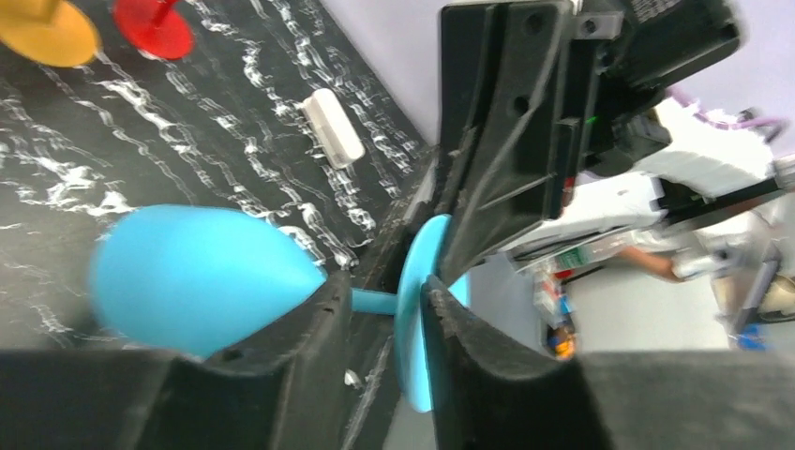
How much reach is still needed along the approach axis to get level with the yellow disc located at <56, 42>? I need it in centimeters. approximately 27.1 cm
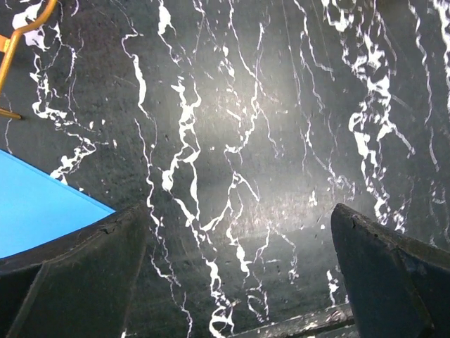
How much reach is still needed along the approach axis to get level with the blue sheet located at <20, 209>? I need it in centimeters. approximately 7.5 cm
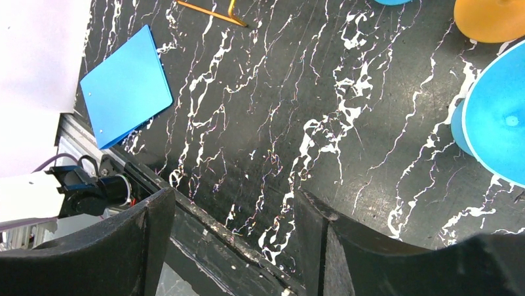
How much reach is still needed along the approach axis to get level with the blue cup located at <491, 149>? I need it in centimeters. approximately 3.3 cm
